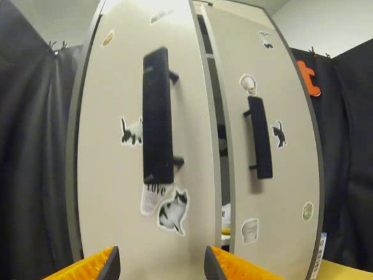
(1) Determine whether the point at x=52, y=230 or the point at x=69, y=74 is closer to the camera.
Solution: It's the point at x=52, y=230.
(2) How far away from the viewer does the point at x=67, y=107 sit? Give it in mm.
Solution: It's roughly 876 mm from the lens.
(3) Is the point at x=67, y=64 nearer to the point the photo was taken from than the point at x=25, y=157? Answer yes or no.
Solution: No.
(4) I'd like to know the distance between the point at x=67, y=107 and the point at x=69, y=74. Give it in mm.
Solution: It's about 251 mm.
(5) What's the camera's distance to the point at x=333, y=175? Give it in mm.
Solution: Around 644 mm.
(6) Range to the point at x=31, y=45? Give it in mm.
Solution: 645 mm or so.
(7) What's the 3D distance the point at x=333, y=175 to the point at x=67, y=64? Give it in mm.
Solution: I get 1460 mm.
